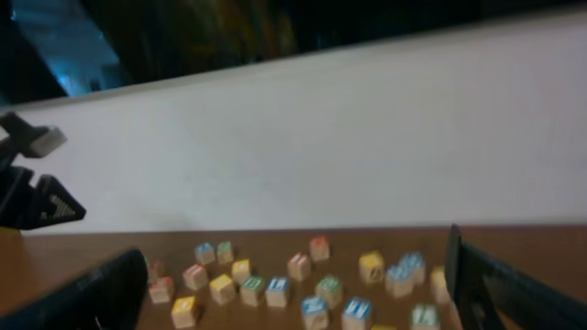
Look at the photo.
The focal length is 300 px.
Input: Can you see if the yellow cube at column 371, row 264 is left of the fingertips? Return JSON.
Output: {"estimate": false}
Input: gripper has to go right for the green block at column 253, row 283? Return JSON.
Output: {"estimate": false}
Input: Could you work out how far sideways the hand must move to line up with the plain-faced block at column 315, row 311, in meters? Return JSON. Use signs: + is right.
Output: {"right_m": 0.033}
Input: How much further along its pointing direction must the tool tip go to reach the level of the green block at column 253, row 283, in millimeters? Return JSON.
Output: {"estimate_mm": 288}
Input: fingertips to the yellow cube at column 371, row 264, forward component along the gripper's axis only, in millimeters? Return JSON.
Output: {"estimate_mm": 303}
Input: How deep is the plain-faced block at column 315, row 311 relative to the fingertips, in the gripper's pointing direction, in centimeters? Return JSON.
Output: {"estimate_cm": 21.6}
